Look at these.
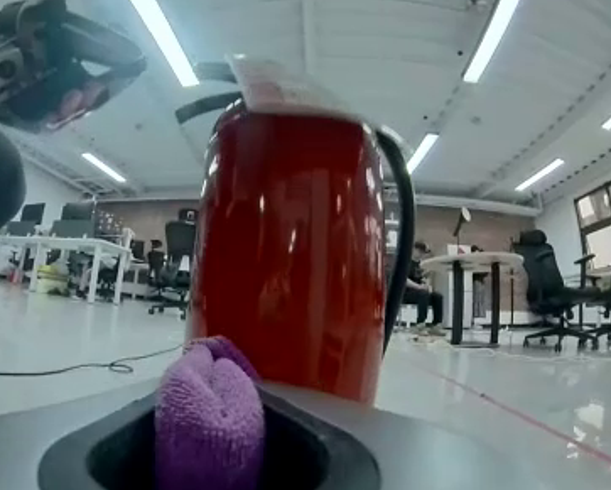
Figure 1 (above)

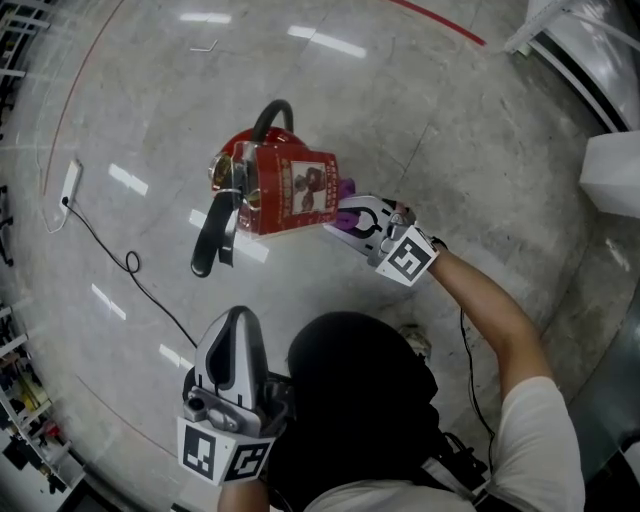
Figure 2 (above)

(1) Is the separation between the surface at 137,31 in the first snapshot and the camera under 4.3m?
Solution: Yes
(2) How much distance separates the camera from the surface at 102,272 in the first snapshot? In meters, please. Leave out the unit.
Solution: 2.70
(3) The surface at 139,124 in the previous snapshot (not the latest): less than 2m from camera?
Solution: No
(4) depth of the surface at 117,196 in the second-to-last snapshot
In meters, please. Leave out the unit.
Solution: 5.09
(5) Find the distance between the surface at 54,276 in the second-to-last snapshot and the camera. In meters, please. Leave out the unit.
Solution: 2.20
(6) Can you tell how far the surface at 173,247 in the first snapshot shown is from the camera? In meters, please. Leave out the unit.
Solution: 2.30
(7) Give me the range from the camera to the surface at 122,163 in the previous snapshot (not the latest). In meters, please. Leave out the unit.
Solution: 4.07
